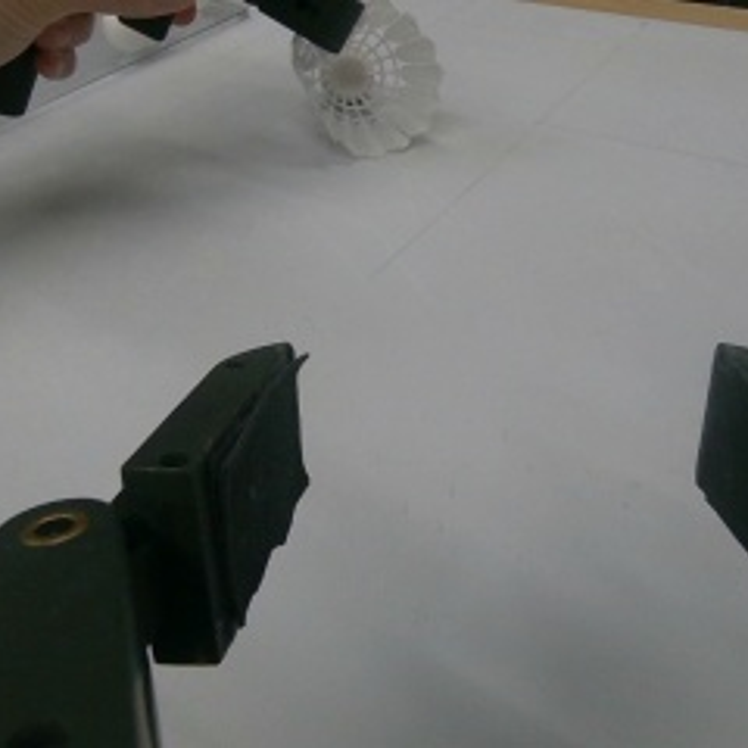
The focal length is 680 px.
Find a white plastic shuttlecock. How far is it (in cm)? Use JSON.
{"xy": [372, 85], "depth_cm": 29.0}
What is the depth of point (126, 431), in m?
0.195
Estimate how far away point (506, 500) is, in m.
0.169
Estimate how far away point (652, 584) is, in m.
0.151
